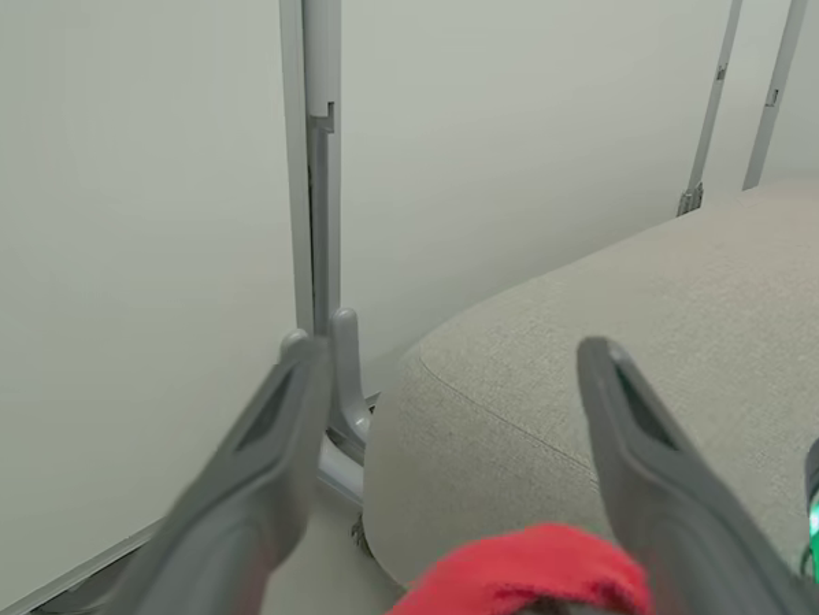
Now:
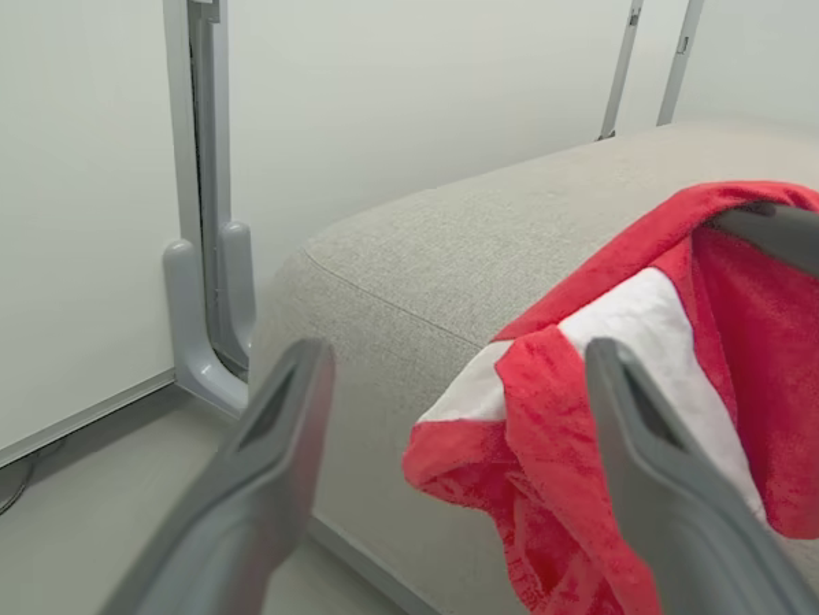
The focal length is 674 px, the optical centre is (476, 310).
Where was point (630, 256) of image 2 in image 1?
moved
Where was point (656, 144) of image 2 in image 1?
[746, 222]
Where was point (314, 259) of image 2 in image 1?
[429, 368]
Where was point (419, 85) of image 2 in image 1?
[512, 164]
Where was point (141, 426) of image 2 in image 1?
hidden
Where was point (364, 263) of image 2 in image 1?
[477, 375]
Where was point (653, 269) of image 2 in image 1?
moved
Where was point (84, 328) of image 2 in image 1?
[212, 416]
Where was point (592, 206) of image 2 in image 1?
[694, 305]
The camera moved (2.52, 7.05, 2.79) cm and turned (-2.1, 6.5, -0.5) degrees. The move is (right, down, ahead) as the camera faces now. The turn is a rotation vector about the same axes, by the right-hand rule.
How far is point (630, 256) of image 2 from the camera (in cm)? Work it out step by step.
In image 1: it moved, so can't triangulate
Depth: about 20.7 cm
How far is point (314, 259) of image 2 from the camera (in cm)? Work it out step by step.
In image 1: (429, 368)
Lens distortion: small
Corrected for the turn = (429, 368) rotated by (2.1, -6.5, 0.5) degrees = (351, 343)
Shift in y = 343 - 259 = 84 px
Pixels from centre = 343 - 310 = 33 px
Depth = (focal length * move down - pixels from centre * move ahead) / shift = (674 * 7.05 - 33 * 2.79) / 84 = (4751.7 - 92.07) / 84 = 4659.63 / 84 = 55.5 cm
